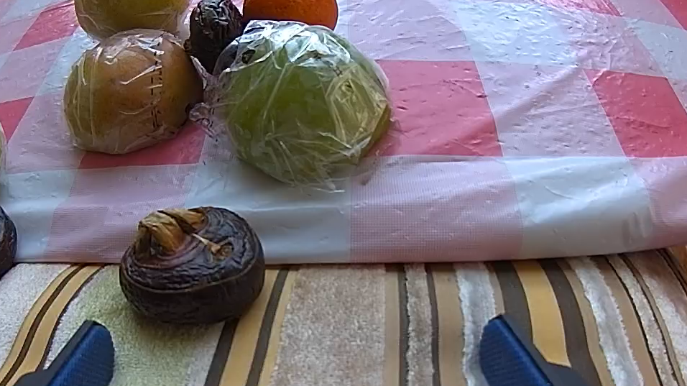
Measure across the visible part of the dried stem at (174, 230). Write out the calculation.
Physical size ≈ 1.6 cm
Edge pixels: (139, 230), (195, 230)
Apparent size = 195 − 139 = 56 px
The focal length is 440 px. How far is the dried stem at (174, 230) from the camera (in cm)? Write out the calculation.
Depth = focal length × physical size / apparent size = 440 × 1.6 / 56 = 12.6 cm
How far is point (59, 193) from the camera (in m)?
0.168
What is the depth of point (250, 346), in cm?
10.8
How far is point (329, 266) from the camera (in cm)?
13.6
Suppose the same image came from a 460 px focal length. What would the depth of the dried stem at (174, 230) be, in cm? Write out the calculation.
Depth = focal length × physical size / apparent size = 460 × 1.6 / 56 = 13.1 cm
